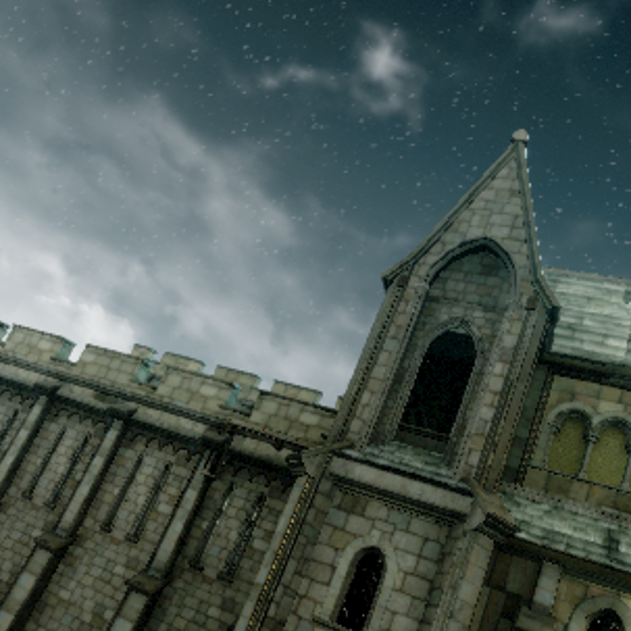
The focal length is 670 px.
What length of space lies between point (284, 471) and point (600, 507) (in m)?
8.03

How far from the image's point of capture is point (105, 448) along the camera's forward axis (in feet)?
65.0

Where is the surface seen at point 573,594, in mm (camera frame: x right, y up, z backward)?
(5465, -6044, -14052)

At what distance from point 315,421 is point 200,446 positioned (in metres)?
3.57

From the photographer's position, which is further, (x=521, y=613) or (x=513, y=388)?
(x=513, y=388)

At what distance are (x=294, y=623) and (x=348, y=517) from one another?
2.67 meters

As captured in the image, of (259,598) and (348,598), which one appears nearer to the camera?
(259,598)

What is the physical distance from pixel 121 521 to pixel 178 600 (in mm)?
3092

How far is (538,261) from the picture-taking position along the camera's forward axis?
17.5 meters

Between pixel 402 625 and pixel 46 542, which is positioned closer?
pixel 402 625

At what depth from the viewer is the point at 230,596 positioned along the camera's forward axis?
16.7 meters

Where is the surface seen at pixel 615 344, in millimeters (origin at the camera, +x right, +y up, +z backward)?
(8192, -995, -19234)

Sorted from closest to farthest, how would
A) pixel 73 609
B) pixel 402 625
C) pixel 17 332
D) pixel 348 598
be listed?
1. pixel 402 625
2. pixel 73 609
3. pixel 348 598
4. pixel 17 332

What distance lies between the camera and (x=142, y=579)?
16.9m

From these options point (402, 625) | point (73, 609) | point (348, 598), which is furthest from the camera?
point (348, 598)

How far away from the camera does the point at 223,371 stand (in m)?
35.3

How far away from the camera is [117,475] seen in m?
19.5

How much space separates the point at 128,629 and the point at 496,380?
11258 mm

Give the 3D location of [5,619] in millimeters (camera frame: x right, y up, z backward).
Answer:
(-8599, -8458, -16834)

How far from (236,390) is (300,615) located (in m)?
7.94

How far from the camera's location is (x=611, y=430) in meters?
31.6

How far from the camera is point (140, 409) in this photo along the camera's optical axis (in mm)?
20403

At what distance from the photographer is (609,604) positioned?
1378 centimetres
